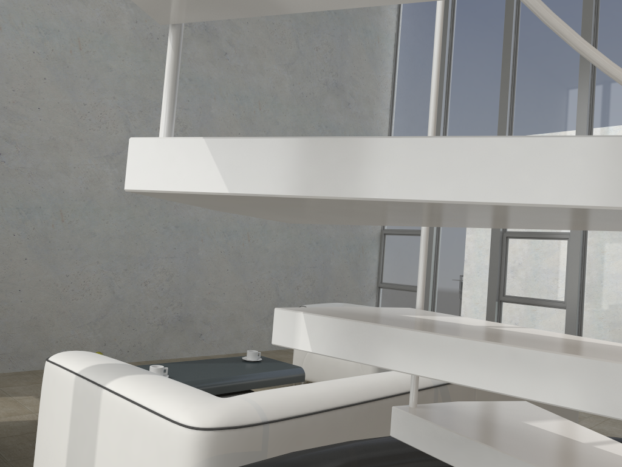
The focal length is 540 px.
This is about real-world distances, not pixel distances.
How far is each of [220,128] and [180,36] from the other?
5258 millimetres

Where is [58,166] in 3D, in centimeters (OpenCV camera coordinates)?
(-214, -57, 456)

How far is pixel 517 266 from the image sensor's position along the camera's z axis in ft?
21.0

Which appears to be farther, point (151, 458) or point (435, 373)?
point (151, 458)

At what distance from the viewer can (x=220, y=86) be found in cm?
573

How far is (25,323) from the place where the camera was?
14.5 feet

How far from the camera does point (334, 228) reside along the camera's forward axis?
7087 mm

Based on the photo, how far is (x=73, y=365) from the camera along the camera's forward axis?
1.71 m

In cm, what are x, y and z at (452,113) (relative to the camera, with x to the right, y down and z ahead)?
(189, -161, 721)

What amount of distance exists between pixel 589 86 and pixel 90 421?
613 cm

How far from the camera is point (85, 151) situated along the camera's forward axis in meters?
4.72

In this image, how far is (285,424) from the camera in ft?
4.53

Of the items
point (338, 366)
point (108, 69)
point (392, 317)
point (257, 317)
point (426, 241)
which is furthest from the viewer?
point (257, 317)

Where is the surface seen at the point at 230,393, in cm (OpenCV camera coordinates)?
(-47, 93, 314)

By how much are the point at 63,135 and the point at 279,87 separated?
2.61 meters

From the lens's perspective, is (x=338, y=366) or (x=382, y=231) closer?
(x=338, y=366)

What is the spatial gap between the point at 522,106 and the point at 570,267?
2.05 meters

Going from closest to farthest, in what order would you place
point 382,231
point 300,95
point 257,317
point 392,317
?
point 392,317 → point 257,317 → point 300,95 → point 382,231

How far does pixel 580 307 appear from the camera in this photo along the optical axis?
5847mm

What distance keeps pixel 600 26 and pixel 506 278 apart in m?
3.01

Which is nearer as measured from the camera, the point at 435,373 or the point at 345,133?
the point at 435,373

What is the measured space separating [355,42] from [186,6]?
716 cm

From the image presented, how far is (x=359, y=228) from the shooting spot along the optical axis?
7.45 metres
